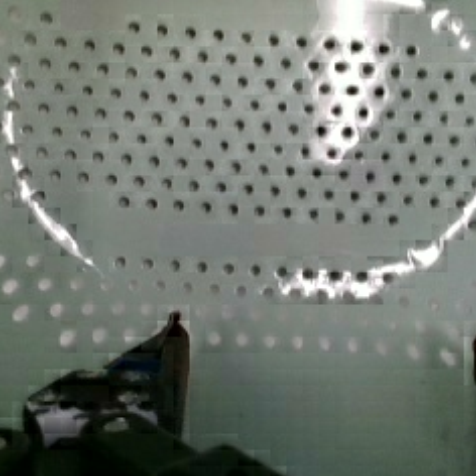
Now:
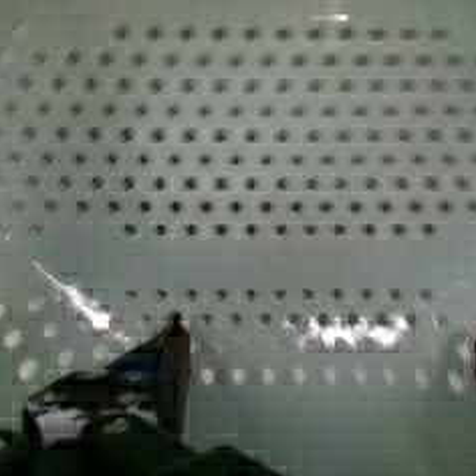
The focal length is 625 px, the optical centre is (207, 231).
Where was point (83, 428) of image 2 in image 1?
on the gripper
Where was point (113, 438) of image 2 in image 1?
on the gripper
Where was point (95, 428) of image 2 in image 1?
on the gripper
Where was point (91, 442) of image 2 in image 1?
on the gripper
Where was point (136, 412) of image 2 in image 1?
on the gripper
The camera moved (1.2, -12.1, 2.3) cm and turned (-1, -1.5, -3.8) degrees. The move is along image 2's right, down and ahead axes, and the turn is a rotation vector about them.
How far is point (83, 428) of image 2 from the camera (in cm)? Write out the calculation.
In image 1: it moves with the camera, so can't triangulate
Depth by eye ≈ 10.7 cm
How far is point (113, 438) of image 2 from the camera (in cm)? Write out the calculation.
In image 1: it moves with the camera, so can't triangulate
Depth by eye ≈ 10.1 cm
